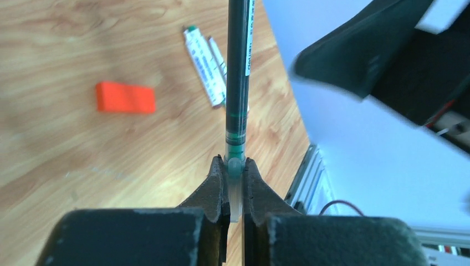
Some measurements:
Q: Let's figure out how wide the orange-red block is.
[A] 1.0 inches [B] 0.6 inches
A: A
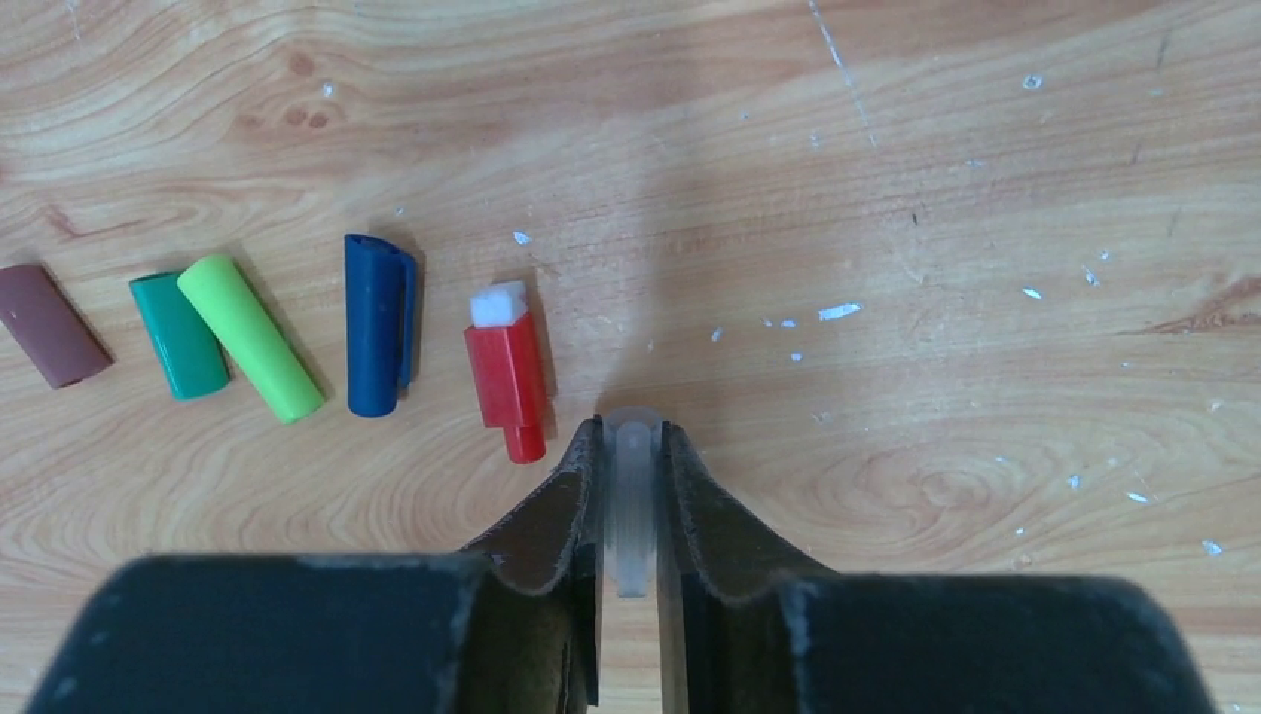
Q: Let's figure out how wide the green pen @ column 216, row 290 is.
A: 0.5 inches
